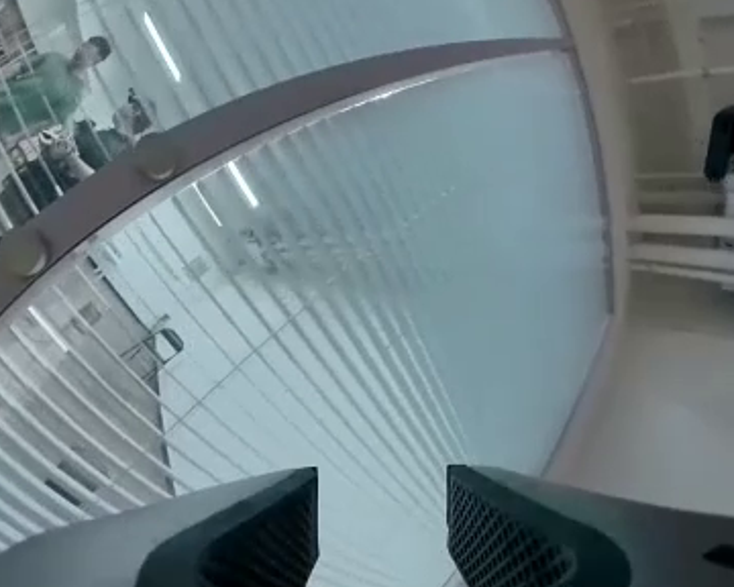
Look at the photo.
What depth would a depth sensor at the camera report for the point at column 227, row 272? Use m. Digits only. 0.258
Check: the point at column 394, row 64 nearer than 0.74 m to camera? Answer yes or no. Yes
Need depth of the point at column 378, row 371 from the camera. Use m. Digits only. 0.375
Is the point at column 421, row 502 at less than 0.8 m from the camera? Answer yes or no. Yes
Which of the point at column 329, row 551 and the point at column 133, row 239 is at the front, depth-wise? point at column 133, row 239
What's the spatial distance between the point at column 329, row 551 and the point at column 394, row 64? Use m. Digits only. 0.635
